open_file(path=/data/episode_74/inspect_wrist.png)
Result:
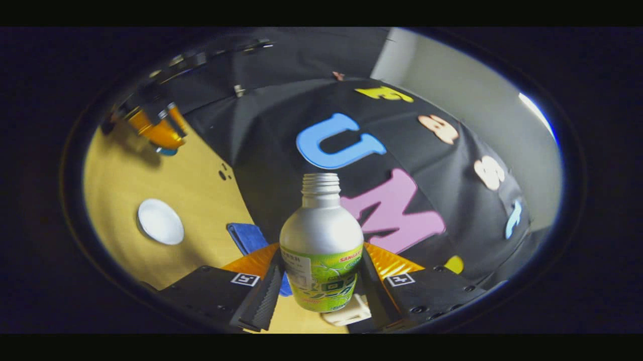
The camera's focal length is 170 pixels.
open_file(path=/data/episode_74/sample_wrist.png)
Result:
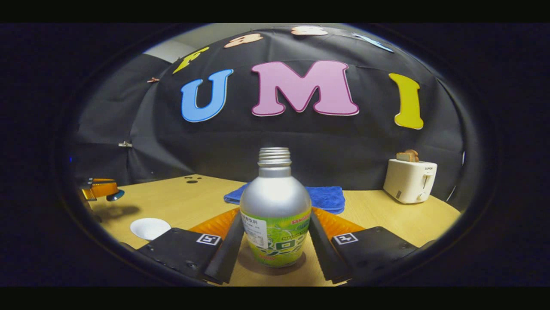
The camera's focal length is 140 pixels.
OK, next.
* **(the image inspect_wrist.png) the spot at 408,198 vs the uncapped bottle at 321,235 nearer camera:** uncapped bottle at 321,235
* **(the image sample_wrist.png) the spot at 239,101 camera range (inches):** 19
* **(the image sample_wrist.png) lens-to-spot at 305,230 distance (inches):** 4
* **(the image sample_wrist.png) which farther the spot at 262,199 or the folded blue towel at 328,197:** folded blue towel at 328,197
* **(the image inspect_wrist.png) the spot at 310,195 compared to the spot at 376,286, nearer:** spot at 376,286
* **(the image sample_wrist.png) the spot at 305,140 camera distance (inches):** 18
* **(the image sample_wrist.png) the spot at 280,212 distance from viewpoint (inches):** 4
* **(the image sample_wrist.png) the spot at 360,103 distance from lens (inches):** 14
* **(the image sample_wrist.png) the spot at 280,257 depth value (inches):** 4
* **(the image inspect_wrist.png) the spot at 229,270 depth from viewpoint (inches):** 3
